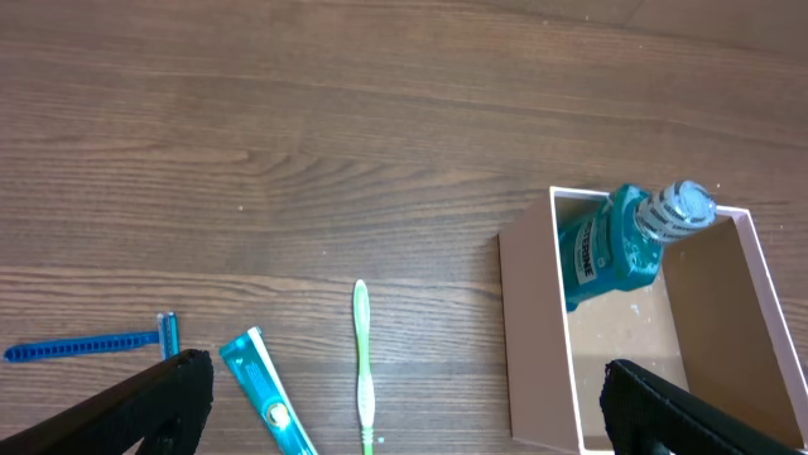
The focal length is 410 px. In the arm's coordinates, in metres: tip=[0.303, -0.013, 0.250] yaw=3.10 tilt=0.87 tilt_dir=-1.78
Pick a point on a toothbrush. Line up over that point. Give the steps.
Toothbrush: pixel (366, 398)
Going straight down, the gripper lands at: (341, 393)
Error right in the picture ~ 0.020 m
Error up in the picture ~ -0.004 m
Picture right, in the arm's axes = (cos(yaw), sin(yaw)) = (cos(3.10), sin(3.10)) = (-0.999, 0.042)
Picture up, in the arm's axes = (-sin(yaw), cos(yaw)) = (-0.042, -0.999)
Move = error right * picture right + error up * picture up = 0.020 * (-0.999, 0.042) + (-0.004) * (-0.042, -0.999) = (-0.020, 0.005) m
Goal = tip + move = (0.303, -0.013) + (-0.020, 0.005) = (0.283, -0.008) m
Length of the move = sqrt((-0.020)**2 + 0.005**2) = 0.021 m
Lined up already (within 0.02 m)? 0.021 >= 0.02, so no
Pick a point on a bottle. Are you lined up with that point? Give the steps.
Bottle: pixel (612, 242)
Going straight down, the gripper lands at: (341, 393)
Error right in the picture ~ 0.174 m
Error up in the picture ~ 0.097 m
Picture right, in the arm's axes = (cos(yaw), sin(yaw)) = (cos(3.10), sin(3.10)) = (-0.999, 0.042)
Picture up, in the arm's axes = (-sin(yaw), cos(yaw)) = (-0.042, -0.999)
Move = error right * picture right + error up * picture up = 0.174 * (-0.999, 0.042) + 0.097 * (-0.042, -0.999) = (-0.178, -0.090) m
Goal = tip + move = (0.303, -0.013) + (-0.178, -0.090) = (0.125, -0.103) m
Length of the move = sqrt((-0.178)**2 + (-0.090)**2) = 0.199 m
Lined up (within 0.02 m)? 0.199 >= 0.02, so no
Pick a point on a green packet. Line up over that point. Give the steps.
Green packet: pixel (245, 355)
Going straight down, the gripper lands at: (341, 393)
Error right in the picture ~ -0.076 m
Error up in the picture ~ 0.026 m
Picture right, in the arm's axes = (cos(yaw), sin(yaw)) = (cos(3.10), sin(3.10)) = (-0.999, 0.042)
Picture up, in the arm's axes = (-sin(yaw), cos(yaw)) = (-0.042, -0.999)
Move = error right * picture right + error up * picture up = -0.076 * (-0.999, 0.042) + 0.026 * (-0.042, -0.999) = (0.075, -0.029) m
Goal = tip + move = (0.303, -0.013) + (0.075, -0.029) = (0.378, -0.042) m
Length of the move = sqrt(0.075**2 + (-0.029)**2) = 0.080 m
Lined up already (within 0.02 m)? 0.080 >= 0.02, so no
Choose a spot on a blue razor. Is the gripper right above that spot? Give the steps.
Blue razor: pixel (116, 341)
Going straight down, the gripper lands at: (341, 393)
Error right in the picture ~ -0.174 m
Error up in the picture ~ 0.034 m
Picture right, in the arm's axes = (cos(yaw), sin(yaw)) = (cos(3.10), sin(3.10)) = (-0.999, 0.042)
Picture up, in the arm's axes = (-sin(yaw), cos(yaw)) = (-0.042, -0.999)
Move = error right * picture right + error up * picture up = -0.174 * (-0.999, 0.042) + 0.034 * (-0.042, -0.999) = (0.172, -0.041) m
Goal = tip + move = (0.303, -0.013) + (0.172, -0.041) = (0.475, -0.054) m
Length of the move = sqrt(0.172**2 + (-0.041)**2) = 0.177 m
Lined up (within 0.02 m)? 0.177 >= 0.02, so no
